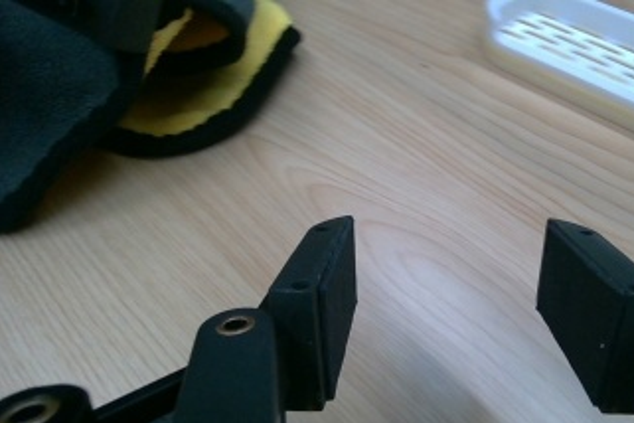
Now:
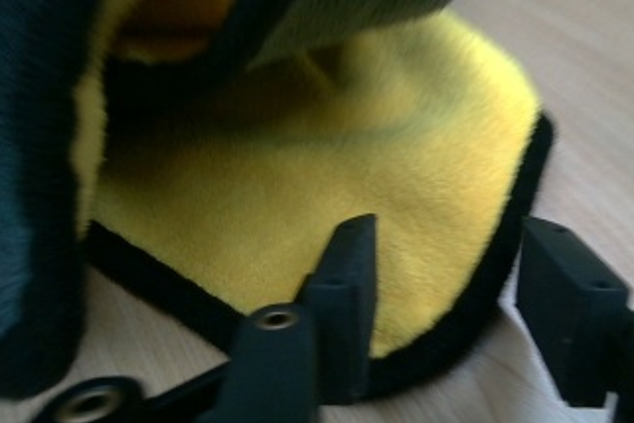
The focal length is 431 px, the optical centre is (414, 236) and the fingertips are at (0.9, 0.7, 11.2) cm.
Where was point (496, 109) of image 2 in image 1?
[255, 20]
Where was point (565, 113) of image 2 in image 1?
[312, 32]
